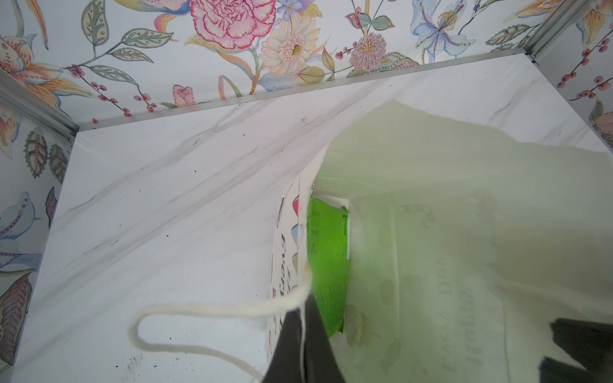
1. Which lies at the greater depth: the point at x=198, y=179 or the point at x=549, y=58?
the point at x=549, y=58
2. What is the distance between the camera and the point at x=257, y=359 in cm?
31.5 centimetres
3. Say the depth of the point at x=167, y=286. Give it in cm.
35.5 centimetres
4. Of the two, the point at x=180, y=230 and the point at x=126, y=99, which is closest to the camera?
the point at x=180, y=230
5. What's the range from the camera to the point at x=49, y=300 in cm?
35.0 centimetres
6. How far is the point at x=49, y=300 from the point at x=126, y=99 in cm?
38.4 centimetres
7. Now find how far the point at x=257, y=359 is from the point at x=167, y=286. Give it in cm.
18.2 centimetres
